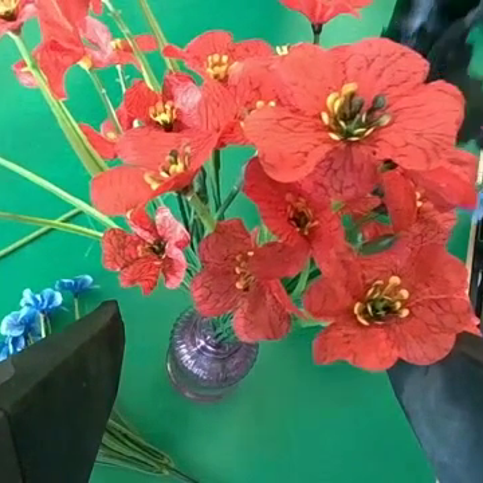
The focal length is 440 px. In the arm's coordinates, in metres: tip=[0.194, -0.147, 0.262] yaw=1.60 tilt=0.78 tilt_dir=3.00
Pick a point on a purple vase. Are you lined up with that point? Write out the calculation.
Purple vase: pixel (211, 356)
Going straight down, the gripper lands at: (255, 321)
Gap right in the image ≈ 0.014 m (as if seen from straight overhead; perspective puts the point's pixel left of the landing spot)
Gap up in the image ≈ 0.020 m (as if seen from straight overhead; perspective puts the point's pixel below the landing spot)
Image right, in the arm's axes = (cos(yaw), sin(yaw)) = (cos(1.60), sin(1.60)) = (-0.029, 1.000)
Image up, in the arm's axes = (-sin(yaw), cos(yaw)) = (-1.000, -0.029)
Move = gap right × image right + gap up × image up = 0.014 × (-0.029, 1.000) + 0.020 × (-1.000, -0.029) = (-0.020, 0.013) m
Target = tip + move = (0.194, -0.147) + (-0.020, 0.013) = (0.174, -0.134) m
Length of the move = √((-0.020)² + 0.013²) = 0.024 m
Lined up (within 0.02 m)? 0.024 ≥ 0.02, so no
